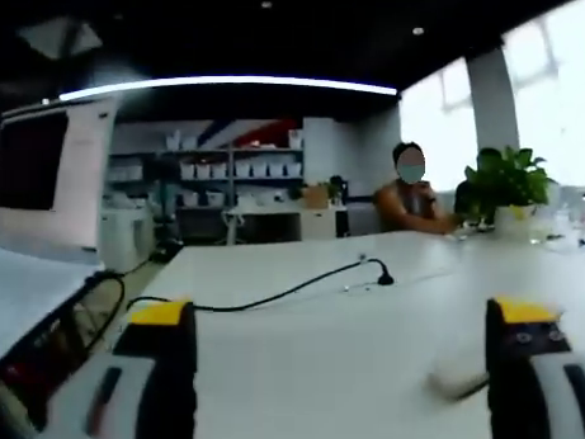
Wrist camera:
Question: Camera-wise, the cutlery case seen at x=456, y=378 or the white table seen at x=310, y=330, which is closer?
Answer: cutlery case

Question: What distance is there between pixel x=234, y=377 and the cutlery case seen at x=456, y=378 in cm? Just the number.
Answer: 24.7

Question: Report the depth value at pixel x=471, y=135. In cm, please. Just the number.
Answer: 260.8

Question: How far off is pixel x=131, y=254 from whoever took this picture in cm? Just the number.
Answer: 286.7

